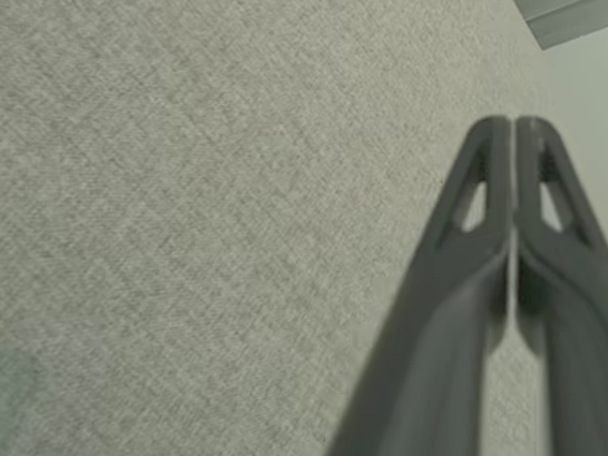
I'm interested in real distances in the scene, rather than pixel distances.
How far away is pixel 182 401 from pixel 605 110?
72.7cm

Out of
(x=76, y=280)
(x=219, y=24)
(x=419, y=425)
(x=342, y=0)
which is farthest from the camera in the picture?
(x=342, y=0)

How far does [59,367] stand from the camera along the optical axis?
0.17m

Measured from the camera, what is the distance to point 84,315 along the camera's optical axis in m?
0.18

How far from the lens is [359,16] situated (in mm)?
269

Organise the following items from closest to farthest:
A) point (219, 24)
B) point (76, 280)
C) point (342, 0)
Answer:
point (76, 280)
point (219, 24)
point (342, 0)

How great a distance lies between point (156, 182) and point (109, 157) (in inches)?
0.52

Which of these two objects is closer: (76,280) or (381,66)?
(76,280)

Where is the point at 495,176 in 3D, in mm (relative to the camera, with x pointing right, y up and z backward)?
(23, 6, -85)

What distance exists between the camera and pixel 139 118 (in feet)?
0.63

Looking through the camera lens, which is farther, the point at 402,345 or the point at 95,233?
the point at 95,233

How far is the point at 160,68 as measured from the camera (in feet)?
0.65

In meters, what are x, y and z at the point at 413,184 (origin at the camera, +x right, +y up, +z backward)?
(0.041, 0.016, -0.272)

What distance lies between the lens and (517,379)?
0.29 m

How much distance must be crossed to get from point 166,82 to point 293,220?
0.05 meters

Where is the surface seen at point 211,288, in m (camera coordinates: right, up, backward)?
(-0.022, -0.014, -0.200)

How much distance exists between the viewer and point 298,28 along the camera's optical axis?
0.24 meters

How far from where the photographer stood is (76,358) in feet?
0.57

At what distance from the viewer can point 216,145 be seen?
8.19 inches

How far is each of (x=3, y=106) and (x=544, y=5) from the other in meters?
0.68

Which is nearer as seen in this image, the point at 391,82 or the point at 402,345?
the point at 402,345

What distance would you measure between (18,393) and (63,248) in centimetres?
3.0

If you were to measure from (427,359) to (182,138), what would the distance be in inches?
5.74
